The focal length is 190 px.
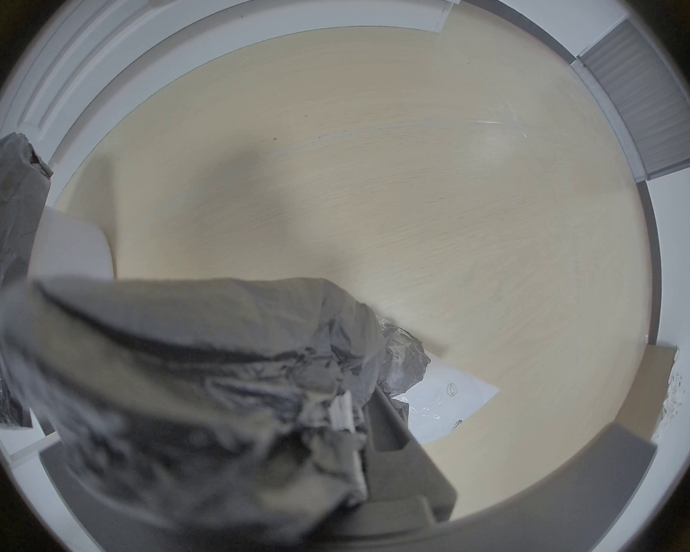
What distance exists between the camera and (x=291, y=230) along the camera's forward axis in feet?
0.526

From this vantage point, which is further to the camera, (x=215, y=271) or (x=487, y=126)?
(x=487, y=126)

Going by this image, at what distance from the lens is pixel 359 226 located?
0.164 metres

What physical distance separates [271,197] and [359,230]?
8.5cm

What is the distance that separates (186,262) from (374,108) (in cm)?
25.2

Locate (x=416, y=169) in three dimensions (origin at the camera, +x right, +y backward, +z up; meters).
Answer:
(0.072, -0.171, 0.106)

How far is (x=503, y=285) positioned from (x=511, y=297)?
0.020 m

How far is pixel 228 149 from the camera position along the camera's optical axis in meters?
0.159

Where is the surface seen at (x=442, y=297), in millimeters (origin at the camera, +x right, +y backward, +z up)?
(90, -167, -20)

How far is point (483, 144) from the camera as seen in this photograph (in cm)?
18.0

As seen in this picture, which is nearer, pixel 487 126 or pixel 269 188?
pixel 269 188

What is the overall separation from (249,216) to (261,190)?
26 mm

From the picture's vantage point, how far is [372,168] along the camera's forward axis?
0.167 metres

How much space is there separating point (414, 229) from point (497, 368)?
0.182 m

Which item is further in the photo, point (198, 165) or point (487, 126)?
point (487, 126)

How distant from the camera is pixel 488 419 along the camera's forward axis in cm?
16.7

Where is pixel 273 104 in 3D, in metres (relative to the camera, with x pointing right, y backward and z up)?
(-0.079, -0.163, 0.191)

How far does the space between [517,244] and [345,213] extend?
0.200 meters

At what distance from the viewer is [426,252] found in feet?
0.551

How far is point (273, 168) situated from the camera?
16.1cm

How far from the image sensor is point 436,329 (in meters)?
0.166
